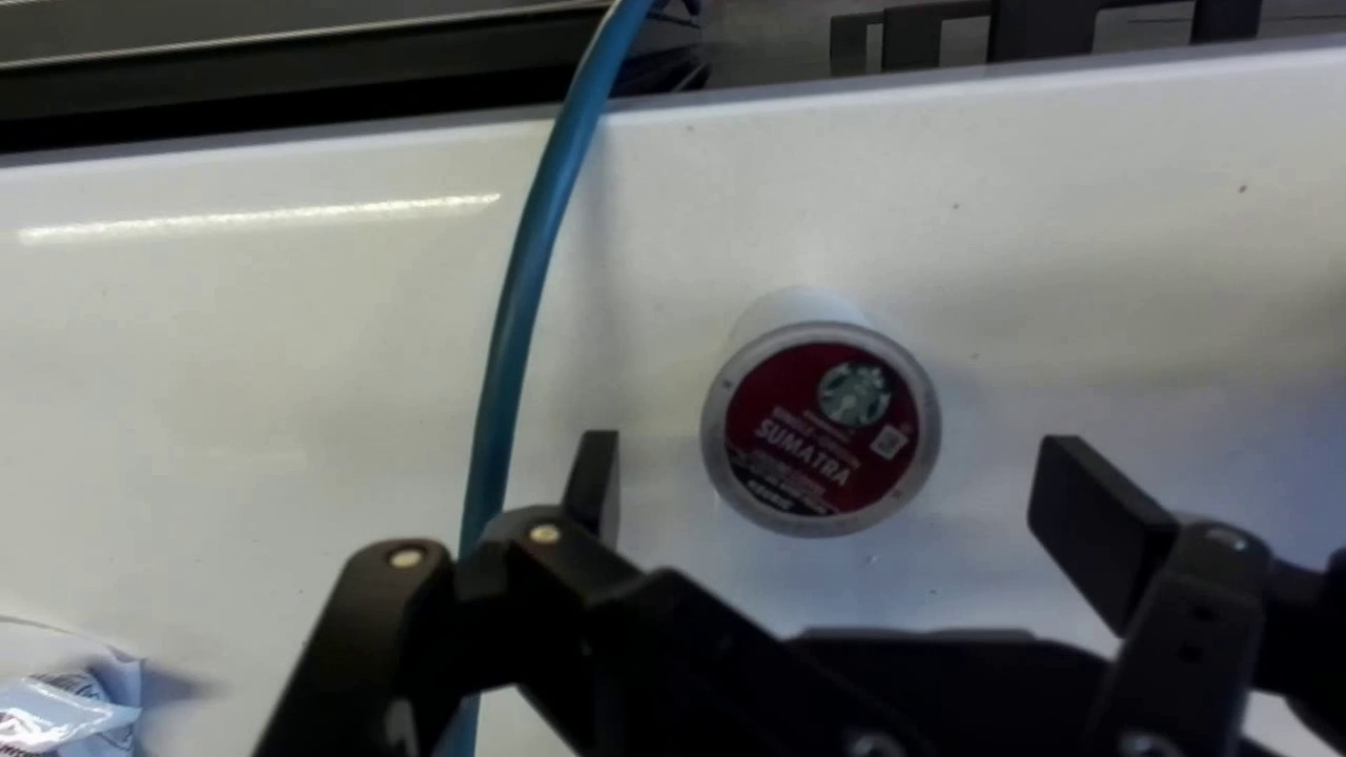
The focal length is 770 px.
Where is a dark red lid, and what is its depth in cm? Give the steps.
Position in the image: (823, 430)
Edges: (701, 428), (937, 428)
Size in pixels = 937 - 701 = 236 px
Real size ≈ 4.8 cm
Depth = focal length × real size / size in pixels = 770 × 4.8 / 236 = 15.7 cm
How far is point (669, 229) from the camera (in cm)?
18.4
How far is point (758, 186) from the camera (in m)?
0.179
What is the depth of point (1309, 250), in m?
0.176
